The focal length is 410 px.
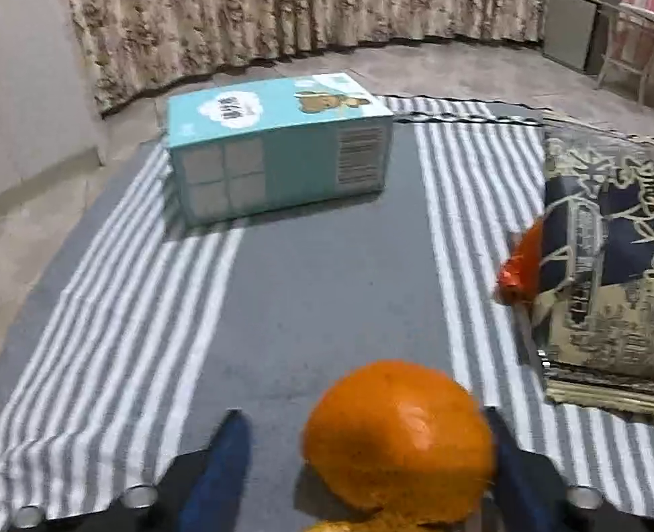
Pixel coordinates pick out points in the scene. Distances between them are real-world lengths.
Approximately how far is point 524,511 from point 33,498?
149 mm

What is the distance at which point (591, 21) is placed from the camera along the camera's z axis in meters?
1.835

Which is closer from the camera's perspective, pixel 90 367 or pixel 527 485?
pixel 527 485

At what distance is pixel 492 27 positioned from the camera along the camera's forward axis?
2.249 metres

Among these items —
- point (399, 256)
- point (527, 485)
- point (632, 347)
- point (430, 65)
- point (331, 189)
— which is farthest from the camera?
point (430, 65)

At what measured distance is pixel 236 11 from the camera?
5.648 feet

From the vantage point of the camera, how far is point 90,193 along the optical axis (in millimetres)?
1213

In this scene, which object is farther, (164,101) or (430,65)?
(430,65)

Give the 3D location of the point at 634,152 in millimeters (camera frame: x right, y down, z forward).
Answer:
(128, -53, 137)

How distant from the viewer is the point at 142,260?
0.605 feet

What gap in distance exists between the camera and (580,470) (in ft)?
0.341

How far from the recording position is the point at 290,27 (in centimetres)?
189.3

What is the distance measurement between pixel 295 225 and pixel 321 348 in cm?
7.3

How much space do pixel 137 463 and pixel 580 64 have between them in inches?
114.29

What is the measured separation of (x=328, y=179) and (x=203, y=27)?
1.984 m

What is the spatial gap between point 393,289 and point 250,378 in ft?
0.220

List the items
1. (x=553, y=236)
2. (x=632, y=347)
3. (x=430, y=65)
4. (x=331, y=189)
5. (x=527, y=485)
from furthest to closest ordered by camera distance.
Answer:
(x=430, y=65), (x=331, y=189), (x=553, y=236), (x=632, y=347), (x=527, y=485)

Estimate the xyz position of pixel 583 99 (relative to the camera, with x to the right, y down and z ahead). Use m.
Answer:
(1.261, -0.884, 1.686)

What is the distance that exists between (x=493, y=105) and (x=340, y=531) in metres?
0.315

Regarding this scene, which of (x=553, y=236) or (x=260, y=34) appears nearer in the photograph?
(x=553, y=236)

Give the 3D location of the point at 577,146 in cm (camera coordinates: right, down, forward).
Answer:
(10.1, -5.2, 14.4)

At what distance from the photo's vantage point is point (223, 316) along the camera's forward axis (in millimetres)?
159

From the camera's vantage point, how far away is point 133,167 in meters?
0.260
